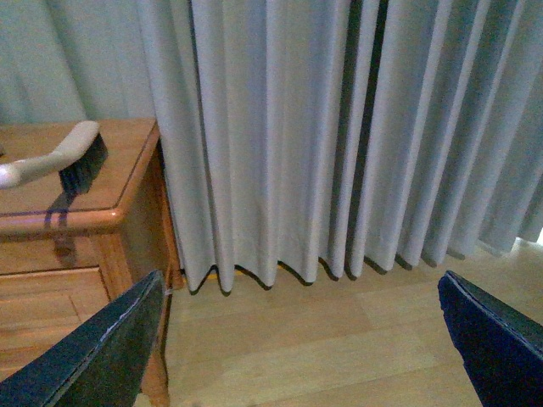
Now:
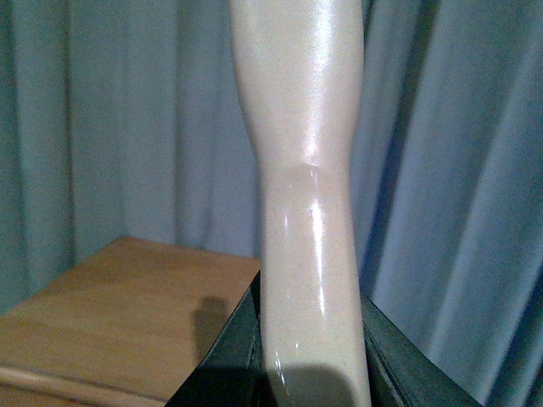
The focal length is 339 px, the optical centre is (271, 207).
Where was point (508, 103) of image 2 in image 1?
out of view
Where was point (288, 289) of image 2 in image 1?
moved
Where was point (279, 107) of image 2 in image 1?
out of view
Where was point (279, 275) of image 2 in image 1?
moved
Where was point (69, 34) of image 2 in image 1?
out of view
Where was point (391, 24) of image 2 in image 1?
out of view
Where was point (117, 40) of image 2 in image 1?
out of view
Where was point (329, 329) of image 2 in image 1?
moved
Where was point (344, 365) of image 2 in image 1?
moved
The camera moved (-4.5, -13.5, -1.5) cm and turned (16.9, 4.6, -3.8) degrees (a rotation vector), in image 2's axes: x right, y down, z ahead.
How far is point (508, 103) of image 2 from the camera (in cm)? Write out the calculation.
Match in image 1: out of view, so can't triangulate
Estimated depth ≈ 57.7 cm
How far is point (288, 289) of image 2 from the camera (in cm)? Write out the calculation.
Match in image 1: it moved, so can't triangulate
Estimated depth ≈ 7.3 cm
